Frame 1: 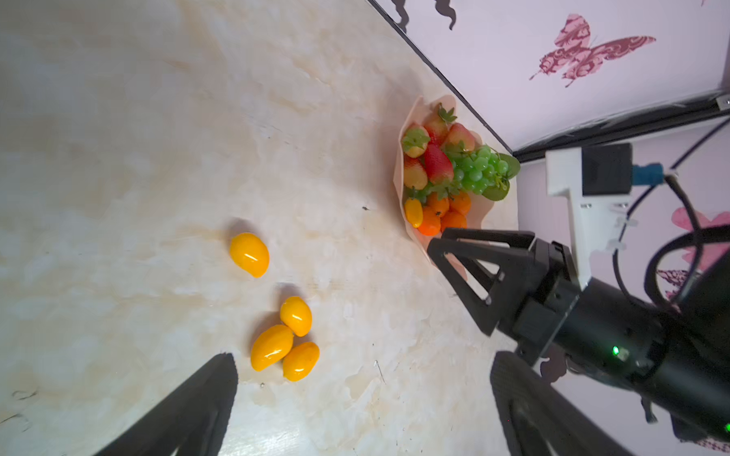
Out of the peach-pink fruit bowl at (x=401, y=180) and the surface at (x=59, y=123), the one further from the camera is the peach-pink fruit bowl at (x=401, y=180).
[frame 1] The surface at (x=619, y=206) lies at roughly 18.2 cm from the camera.
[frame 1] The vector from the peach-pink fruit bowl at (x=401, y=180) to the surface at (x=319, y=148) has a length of 10.3 cm.
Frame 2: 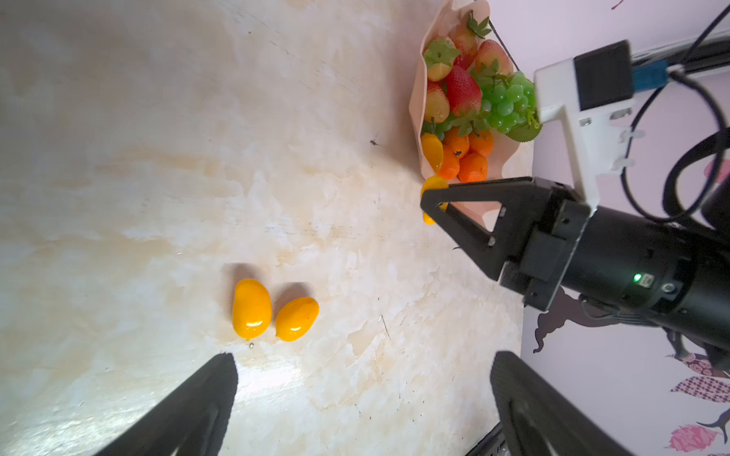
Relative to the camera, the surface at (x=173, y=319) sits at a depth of 16.7 cm.
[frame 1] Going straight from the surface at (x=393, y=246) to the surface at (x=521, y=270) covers 20.1 cm.
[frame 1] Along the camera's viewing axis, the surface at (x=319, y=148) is 30.6 cm out.
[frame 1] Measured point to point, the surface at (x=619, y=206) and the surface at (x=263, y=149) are 28.2 cm apart.
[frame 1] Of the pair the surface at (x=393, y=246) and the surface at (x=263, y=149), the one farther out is the surface at (x=393, y=246).
